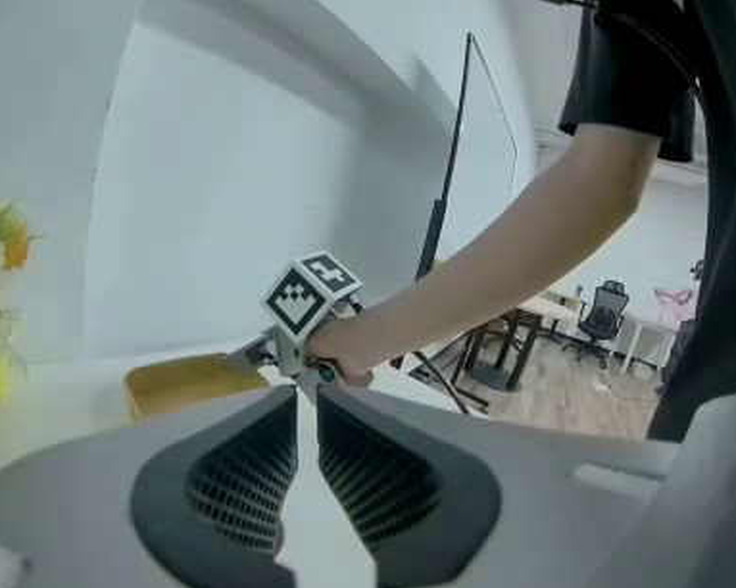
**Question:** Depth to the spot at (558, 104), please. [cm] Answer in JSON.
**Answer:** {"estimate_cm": 289.0}

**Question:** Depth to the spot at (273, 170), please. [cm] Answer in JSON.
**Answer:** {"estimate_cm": 65.2}

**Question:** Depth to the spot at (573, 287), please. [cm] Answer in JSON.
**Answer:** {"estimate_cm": 402.8}

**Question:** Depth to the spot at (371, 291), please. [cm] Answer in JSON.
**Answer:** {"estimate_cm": 124.7}

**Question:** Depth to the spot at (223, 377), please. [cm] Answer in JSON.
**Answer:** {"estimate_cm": 35.6}

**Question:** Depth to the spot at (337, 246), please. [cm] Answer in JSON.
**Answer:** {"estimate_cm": 96.2}

